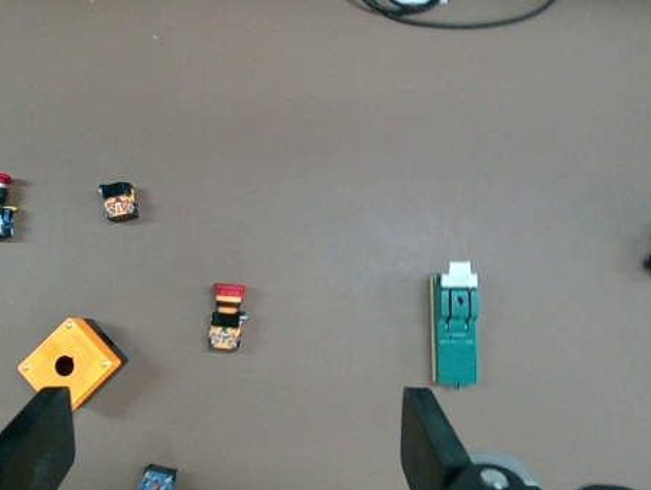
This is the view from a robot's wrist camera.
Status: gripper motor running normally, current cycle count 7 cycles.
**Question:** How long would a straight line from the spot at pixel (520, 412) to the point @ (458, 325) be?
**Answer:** Roughly 0.127 m in a straight line.

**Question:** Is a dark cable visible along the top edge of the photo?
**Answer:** Yes, it is.

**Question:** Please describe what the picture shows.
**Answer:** The picture shows a plain grey-brown surface seen from above, with several small electrical-looking components, an orange box and a green device scattered across it, and black gripper fingers at the bottom edge.

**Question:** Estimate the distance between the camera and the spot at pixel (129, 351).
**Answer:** The depth is 0.653 m.

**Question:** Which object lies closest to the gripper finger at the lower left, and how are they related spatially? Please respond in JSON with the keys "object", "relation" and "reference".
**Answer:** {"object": "orange box with a round black hole", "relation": "next to", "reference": "lower-left gripper finger"}

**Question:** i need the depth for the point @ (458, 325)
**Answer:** The camera is 0.638 m from the point @ (458, 325).

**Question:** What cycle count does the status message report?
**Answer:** The status message reports a count of 7 cycles.

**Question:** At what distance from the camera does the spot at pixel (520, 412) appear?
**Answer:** About 0.661 m.

